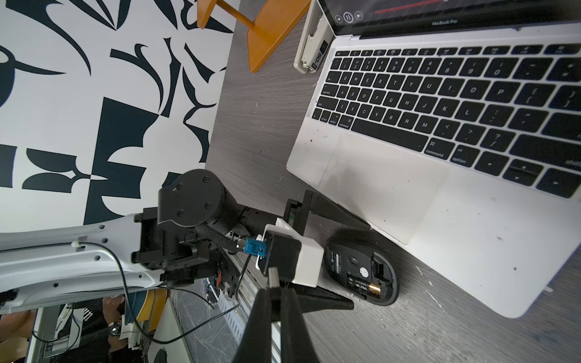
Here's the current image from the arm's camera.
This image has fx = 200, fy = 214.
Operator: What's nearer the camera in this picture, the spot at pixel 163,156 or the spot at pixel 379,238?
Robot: The spot at pixel 379,238
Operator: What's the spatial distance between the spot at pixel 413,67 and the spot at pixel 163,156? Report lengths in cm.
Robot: 70 centimetres
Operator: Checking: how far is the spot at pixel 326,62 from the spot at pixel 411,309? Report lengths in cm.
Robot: 34 centimetres
